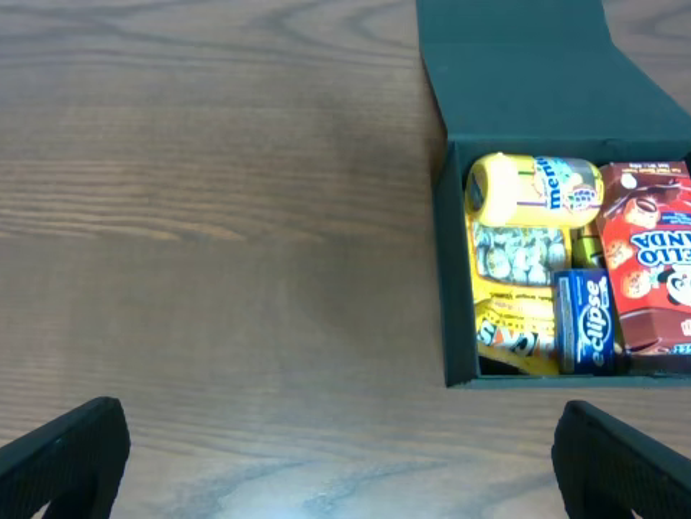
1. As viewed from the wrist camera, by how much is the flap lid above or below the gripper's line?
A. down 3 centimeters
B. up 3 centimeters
B
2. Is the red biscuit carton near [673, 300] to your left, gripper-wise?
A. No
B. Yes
A
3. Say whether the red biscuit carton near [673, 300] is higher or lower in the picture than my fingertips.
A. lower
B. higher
B
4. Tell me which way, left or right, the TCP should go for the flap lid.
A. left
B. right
B
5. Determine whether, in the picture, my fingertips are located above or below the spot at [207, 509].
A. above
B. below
A
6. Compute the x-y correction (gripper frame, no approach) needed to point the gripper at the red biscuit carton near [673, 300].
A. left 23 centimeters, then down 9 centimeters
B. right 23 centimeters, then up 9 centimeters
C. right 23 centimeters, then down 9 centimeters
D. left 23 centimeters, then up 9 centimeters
C
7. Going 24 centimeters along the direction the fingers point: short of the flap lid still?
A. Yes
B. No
A
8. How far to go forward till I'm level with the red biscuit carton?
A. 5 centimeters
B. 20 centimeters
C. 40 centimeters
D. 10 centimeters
B
